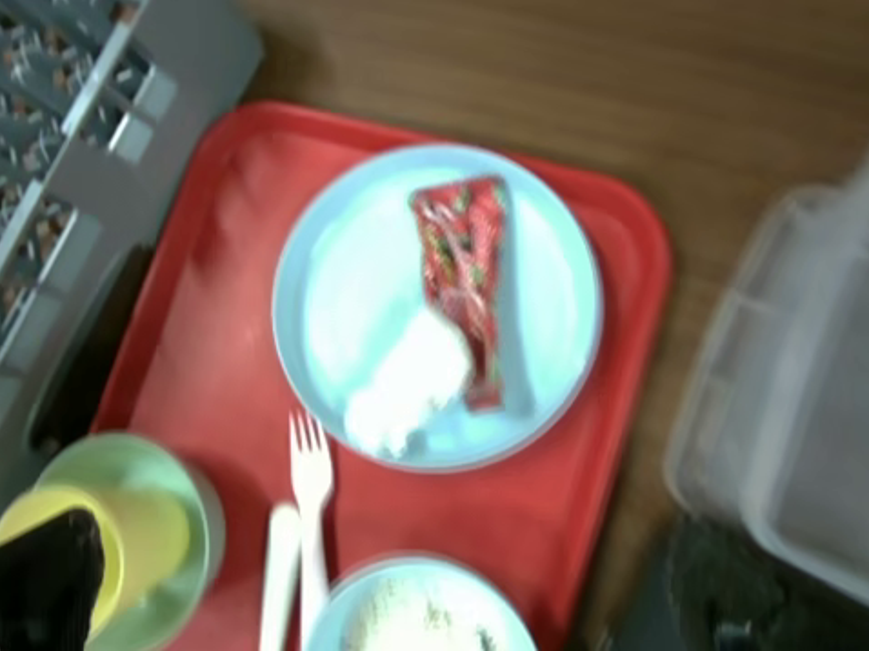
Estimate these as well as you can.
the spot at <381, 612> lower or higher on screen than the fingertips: Lower
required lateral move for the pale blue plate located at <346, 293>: Left
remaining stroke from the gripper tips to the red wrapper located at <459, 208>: 10.7 inches
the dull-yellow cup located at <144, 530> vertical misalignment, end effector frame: Down: 5.8 inches
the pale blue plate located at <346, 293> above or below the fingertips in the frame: Above
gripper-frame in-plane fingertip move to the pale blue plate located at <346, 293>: Left: 1.0 inches, down: 2.5 inches
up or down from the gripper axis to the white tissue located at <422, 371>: Down
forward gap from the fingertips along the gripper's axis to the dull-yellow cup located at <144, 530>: 6.1 inches
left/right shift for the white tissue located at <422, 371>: Right: 0.8 inches
